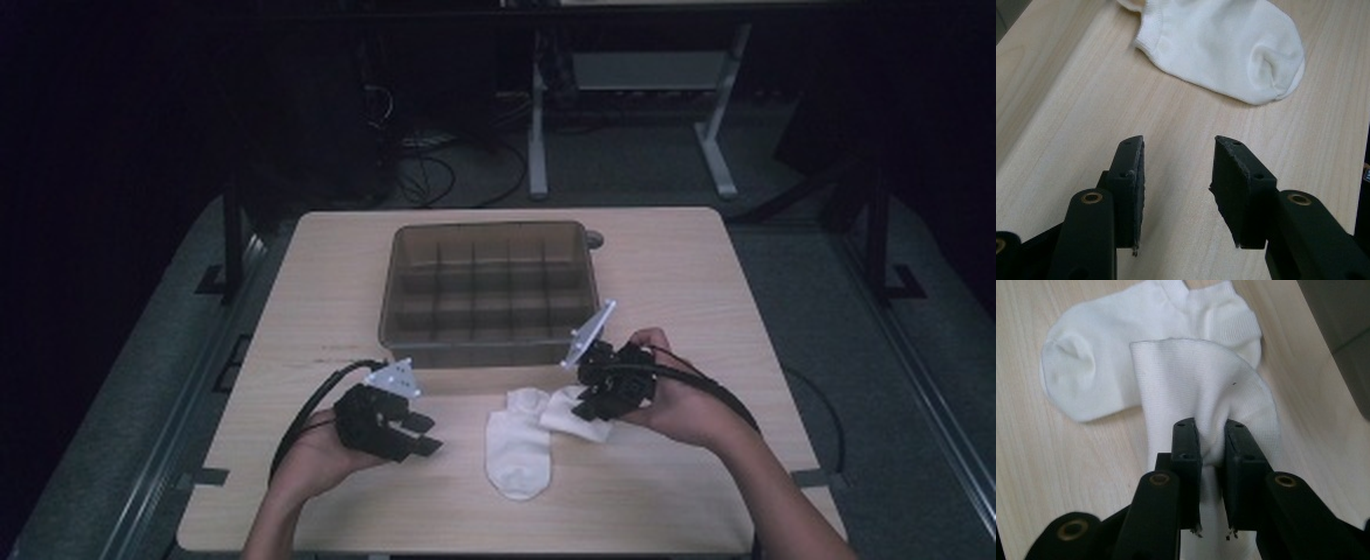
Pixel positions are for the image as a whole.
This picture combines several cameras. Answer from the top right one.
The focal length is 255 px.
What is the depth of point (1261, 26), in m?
0.182
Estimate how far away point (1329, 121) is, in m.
0.177
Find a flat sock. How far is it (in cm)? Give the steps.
Pixel: (1225, 47)
Edges: (1143, 52), (1303, 52)
Size in pixels = 1303 - 1143 = 160 px
Real size: about 11.4 cm
Distance = focal length * real size / size in pixels = 255 * 11.4 / 160 = 18.2 cm
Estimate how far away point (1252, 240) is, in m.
0.077
